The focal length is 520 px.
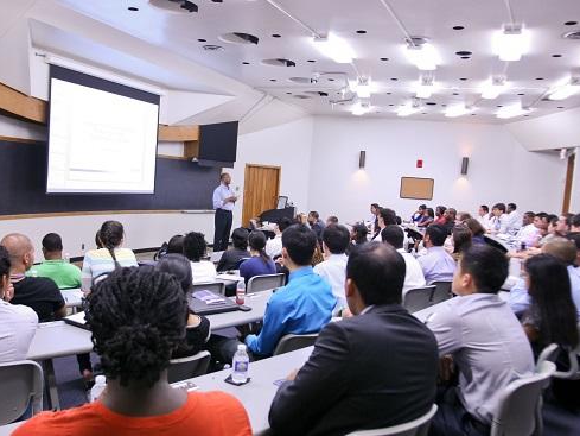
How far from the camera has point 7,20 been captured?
6209 millimetres

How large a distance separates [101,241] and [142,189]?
19.1ft

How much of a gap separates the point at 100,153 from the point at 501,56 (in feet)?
21.4

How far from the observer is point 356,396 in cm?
173

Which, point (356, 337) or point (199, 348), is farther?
point (199, 348)

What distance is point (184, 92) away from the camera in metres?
11.8

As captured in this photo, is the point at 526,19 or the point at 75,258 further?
the point at 75,258

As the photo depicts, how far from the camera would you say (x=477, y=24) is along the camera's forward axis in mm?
6701

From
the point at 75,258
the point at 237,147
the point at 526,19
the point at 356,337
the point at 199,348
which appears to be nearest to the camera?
the point at 356,337

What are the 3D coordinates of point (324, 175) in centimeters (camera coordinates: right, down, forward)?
(110, -140, 1701)

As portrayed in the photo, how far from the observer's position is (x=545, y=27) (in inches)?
263

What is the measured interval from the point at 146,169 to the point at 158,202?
49.3 inches

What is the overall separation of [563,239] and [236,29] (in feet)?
17.2

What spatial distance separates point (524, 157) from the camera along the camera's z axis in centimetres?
1642

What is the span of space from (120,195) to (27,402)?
27.4 feet

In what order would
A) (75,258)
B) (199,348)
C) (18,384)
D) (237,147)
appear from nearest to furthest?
(18,384) < (199,348) < (75,258) < (237,147)

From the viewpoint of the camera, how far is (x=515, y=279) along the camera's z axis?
17.1ft

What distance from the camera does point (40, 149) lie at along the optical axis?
8.29 m

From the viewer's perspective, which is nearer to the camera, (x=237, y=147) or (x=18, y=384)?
(x=18, y=384)

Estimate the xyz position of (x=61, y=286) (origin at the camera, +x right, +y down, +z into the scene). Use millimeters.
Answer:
(-1849, 555, 4042)

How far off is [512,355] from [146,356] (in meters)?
1.96

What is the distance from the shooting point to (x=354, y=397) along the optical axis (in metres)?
1.73

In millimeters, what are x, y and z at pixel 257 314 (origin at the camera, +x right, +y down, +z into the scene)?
(-226, 663, 3554)
